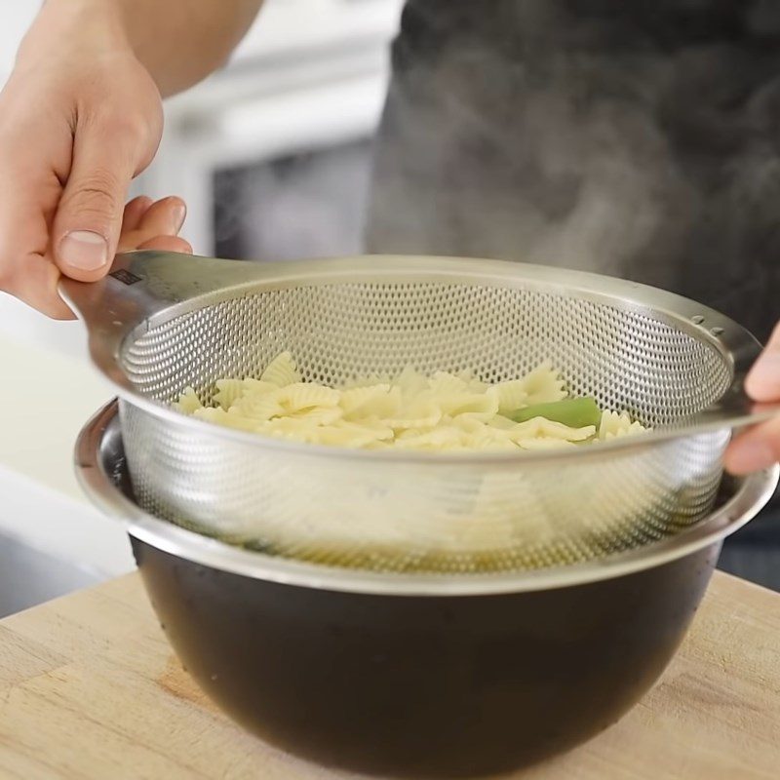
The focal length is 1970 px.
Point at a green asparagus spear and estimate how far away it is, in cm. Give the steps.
Location: (563, 412)
Edges: (507, 415), (601, 411)
Apparent span = √((601 − 507)² + (415 − 411)²) = 94 px
Actual span ≈ 3.3 cm
Distance = focal length × actual span / apparent span = 1970 × 3.3 / 94 = 69.2 cm
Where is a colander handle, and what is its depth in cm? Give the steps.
Location: (151, 295)
Edges: (83, 321), (288, 264)
Apparent span = √((288 − 83)² + (321 − 264)²) = 213 px
Actual span ≈ 7.4 cm
Distance = focal length × actual span / apparent span = 1970 × 7.4 / 213 = 68.4 cm
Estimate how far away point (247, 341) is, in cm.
73.3
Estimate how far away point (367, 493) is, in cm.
57.0
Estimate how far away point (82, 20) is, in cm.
79.9
